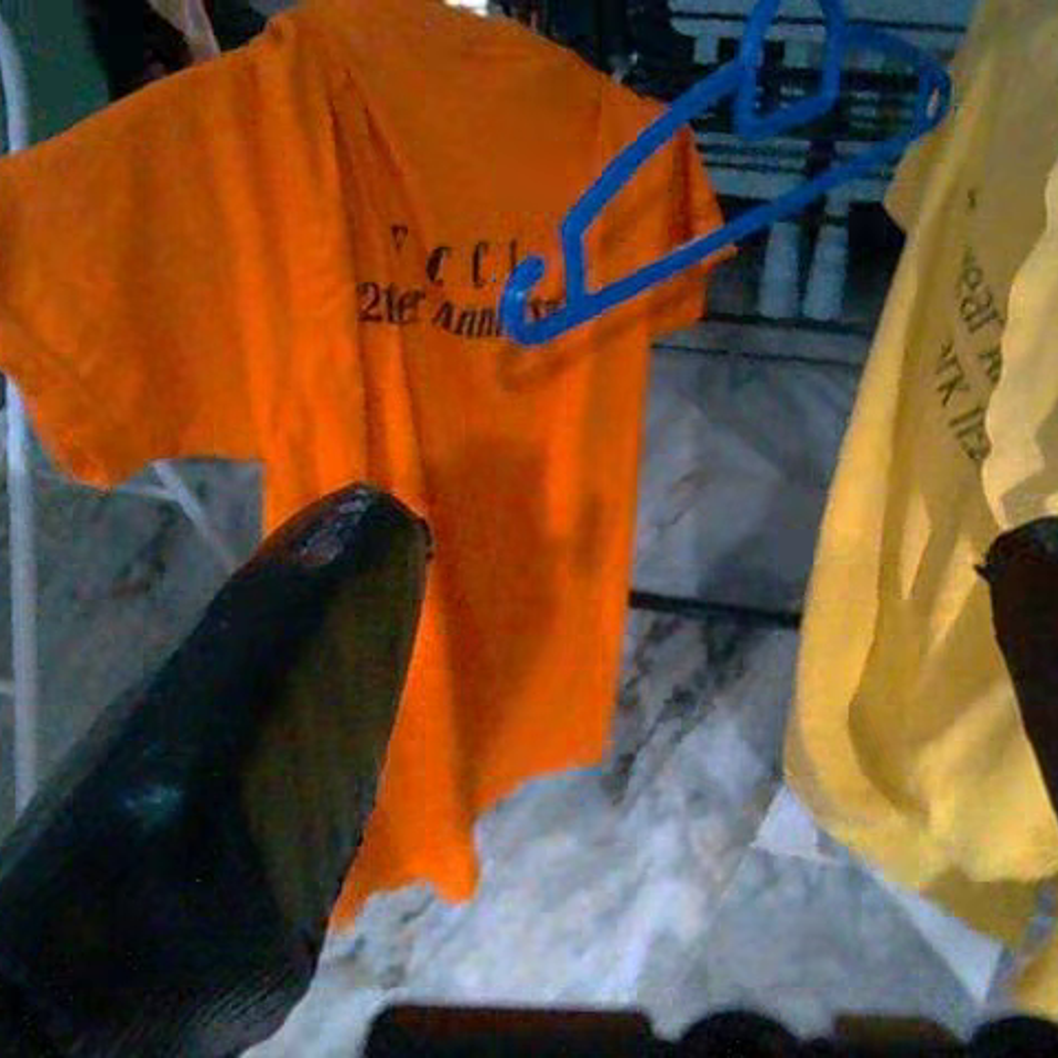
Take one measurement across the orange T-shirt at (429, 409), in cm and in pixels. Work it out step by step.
True size ≈ 46.5 cm
Edge pixels: (205, 63), (615, 695)
Size in the image = √((615 − 205)² + (695 − 63)²) = 753 px
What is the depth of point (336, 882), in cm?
7.9
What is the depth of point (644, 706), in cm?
102.1
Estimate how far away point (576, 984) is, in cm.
79.6
